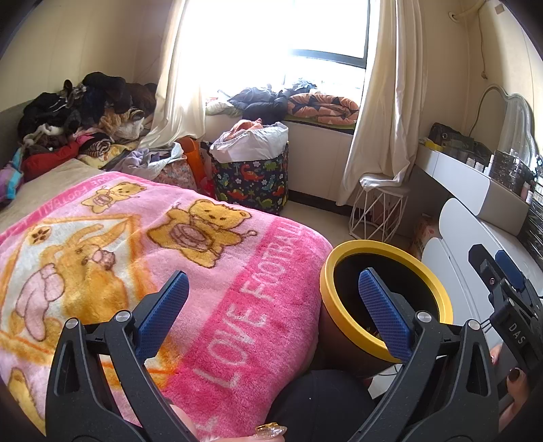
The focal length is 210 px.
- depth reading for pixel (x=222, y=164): 1.28 m
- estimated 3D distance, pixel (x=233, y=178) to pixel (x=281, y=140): 0.39 m
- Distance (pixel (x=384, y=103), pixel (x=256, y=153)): 0.88 m
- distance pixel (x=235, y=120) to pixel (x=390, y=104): 1.20 m
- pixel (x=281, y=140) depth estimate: 1.26 m
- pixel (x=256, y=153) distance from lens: 1.18 m
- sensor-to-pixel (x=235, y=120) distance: 1.60 m
